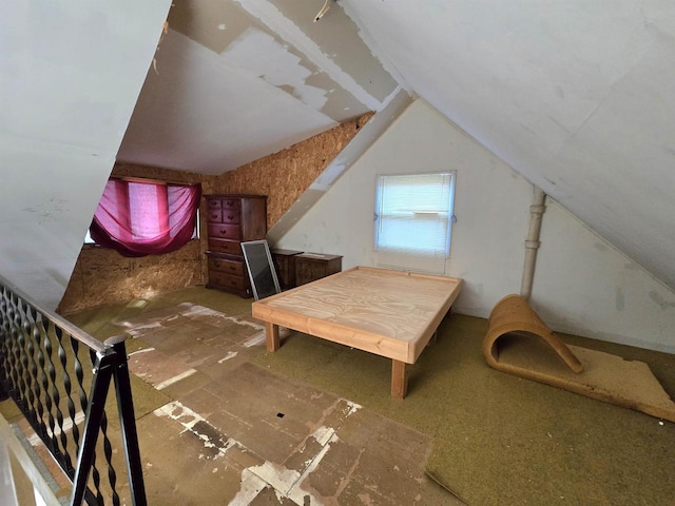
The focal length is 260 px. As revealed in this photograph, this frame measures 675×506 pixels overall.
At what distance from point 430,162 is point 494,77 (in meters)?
2.20

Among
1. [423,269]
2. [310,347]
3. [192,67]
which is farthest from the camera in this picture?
[423,269]

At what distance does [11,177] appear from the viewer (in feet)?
5.64

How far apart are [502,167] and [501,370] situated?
83.3 inches

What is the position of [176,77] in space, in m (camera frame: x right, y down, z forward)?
(-1.23, -1.34, 2.01)

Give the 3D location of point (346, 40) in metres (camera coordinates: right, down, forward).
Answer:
(0.07, -1.61, 2.00)

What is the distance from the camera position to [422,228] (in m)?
3.44

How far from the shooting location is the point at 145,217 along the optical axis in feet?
12.4

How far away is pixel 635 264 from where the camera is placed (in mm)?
2457

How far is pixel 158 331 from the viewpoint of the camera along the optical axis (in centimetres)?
280

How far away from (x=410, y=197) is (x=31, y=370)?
3.62 meters

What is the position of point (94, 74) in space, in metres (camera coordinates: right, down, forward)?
(-1.32, -0.97, 1.43)

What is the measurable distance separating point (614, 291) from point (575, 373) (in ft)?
3.98

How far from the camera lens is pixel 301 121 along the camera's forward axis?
3.08m

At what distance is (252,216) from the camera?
13.1 ft

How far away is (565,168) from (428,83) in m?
1.22

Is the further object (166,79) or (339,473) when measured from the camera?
(166,79)

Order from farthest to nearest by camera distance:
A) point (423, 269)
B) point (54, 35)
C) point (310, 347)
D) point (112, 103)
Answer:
point (423, 269), point (310, 347), point (112, 103), point (54, 35)

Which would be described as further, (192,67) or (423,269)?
(423,269)

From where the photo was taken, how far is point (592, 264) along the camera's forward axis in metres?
2.62

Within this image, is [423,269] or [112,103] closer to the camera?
[112,103]

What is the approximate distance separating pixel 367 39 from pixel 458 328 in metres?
2.86

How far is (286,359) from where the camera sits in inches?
90.5
